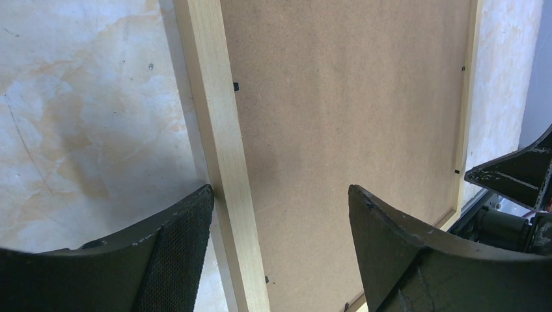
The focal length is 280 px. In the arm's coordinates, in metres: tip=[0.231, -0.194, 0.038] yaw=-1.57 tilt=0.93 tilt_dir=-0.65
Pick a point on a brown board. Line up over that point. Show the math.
Brown board: at (345, 65)
Going straight down, the gripper lands at: (257, 183)
Gap right in the picture ~ 0.075 m
Gap up in the picture ~ 0.074 m
Picture right, in the arm's axes = (cos(yaw), sin(yaw)) = (cos(-1.57), sin(-1.57)) = (0.001, -1.000)
Picture up, in the arm's axes = (-sin(yaw), cos(yaw)) = (1.000, 0.001)
Move = gap right * picture right + gap up * picture up = 0.075 * (0.001, -1.000) + 0.074 * (1.000, 0.001) = (0.074, -0.075) m
Goal = tip + move = (0.231, -0.194) + (0.074, -0.075) = (0.305, -0.269) m
Length of the move = sqrt(0.074**2 + (-0.075)**2) = 0.105 m
Already lined up (within 0.02 m)? 0.105 >= 0.02, so no
